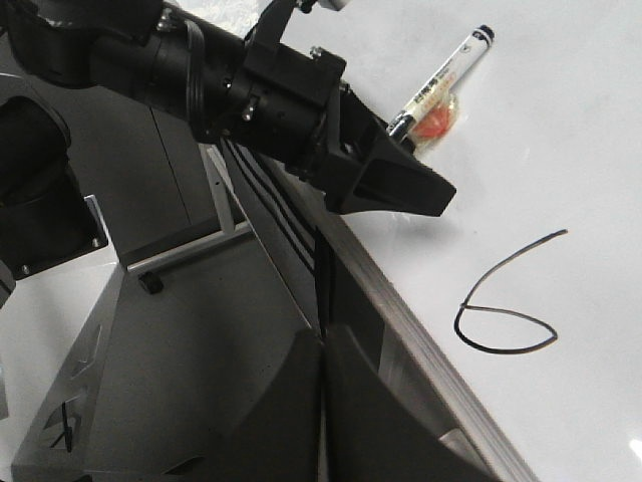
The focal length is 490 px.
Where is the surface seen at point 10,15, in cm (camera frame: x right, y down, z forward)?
(-16.2, -11.0, 25.4)

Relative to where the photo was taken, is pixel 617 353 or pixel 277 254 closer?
pixel 617 353

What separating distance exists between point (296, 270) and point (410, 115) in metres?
0.445

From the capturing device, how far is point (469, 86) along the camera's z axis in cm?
35.5

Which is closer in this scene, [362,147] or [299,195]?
[362,147]

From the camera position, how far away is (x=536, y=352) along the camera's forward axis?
0.943 ft

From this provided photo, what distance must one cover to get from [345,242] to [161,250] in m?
1.151

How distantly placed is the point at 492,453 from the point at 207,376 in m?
1.125

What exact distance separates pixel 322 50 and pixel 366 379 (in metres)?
0.228

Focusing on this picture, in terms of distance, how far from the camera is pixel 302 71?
272mm

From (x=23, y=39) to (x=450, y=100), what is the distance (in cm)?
26.8

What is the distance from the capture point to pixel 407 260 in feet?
1.156

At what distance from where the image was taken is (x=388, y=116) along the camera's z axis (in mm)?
393

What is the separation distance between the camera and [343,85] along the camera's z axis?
293mm

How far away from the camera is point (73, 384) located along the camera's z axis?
1.702 feet

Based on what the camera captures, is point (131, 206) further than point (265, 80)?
Yes

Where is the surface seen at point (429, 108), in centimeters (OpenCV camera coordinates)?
(7.4, -8.6, 35.0)

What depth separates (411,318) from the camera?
0.339 metres

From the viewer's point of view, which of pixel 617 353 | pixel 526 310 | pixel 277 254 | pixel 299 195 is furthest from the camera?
pixel 277 254

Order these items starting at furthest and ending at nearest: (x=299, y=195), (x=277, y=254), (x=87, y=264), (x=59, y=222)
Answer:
1. (x=277, y=254)
2. (x=87, y=264)
3. (x=59, y=222)
4. (x=299, y=195)

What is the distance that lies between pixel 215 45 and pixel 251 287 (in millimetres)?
1206

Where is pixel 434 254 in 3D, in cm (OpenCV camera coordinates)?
(7.6, 1.7, 34.1)

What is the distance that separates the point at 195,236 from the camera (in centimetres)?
145.4
